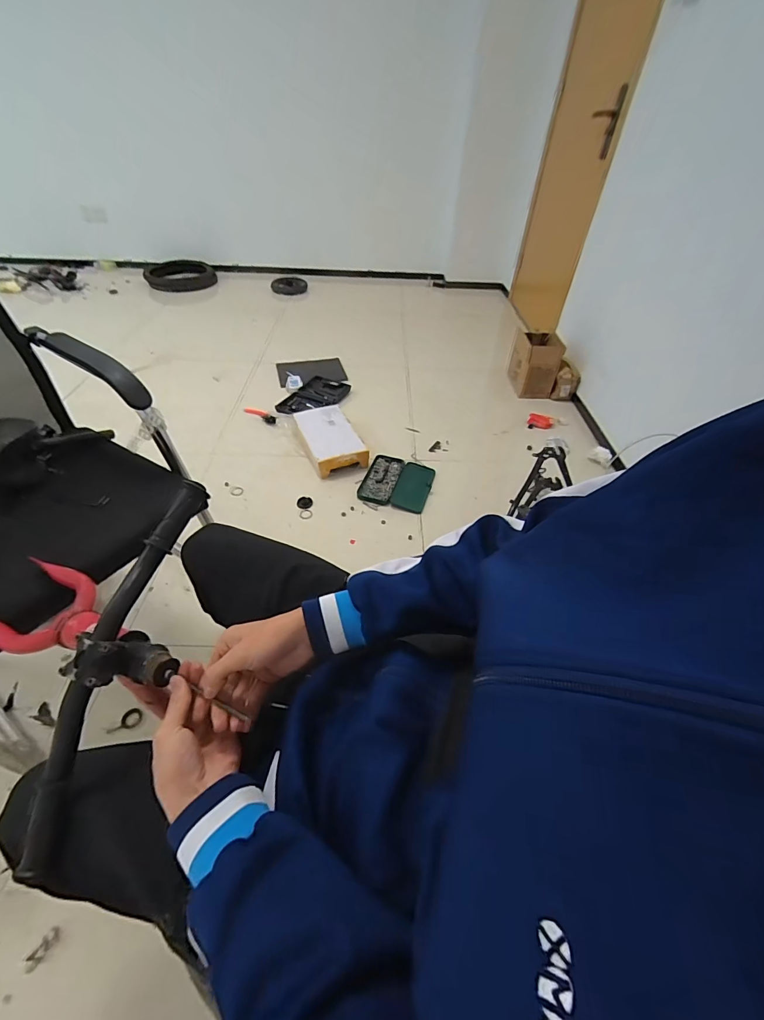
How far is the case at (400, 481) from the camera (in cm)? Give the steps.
Opposite edges: (364, 476), (430, 492)
Actual size ≈ 25.0 cm
Size in the image = √((430 − 364)² + (492 − 476)²) = 68 px
Focal length ≈ 410 px
Distance = focal length × actual size ÷ size in the image = 410 × 25.0 ÷ 68 = 150.7 cm
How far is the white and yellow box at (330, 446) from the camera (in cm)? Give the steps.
Opposite edges: (292, 416), (368, 465)
Actual size ≈ 36.1 cm
Size in the image = √((368 − 292)² + (465 − 416)²) = 90 px
Distance = focal length × actual size ÷ size in the image = 410 × 36.1 ÷ 90 = 164.5 cm
